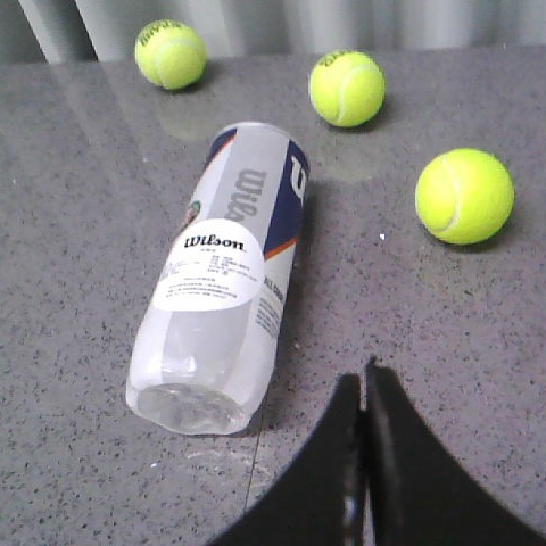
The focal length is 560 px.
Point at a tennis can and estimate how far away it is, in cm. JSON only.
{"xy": [224, 274], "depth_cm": 30.5}
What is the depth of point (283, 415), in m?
0.32
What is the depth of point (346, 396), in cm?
10.0
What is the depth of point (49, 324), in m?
0.38
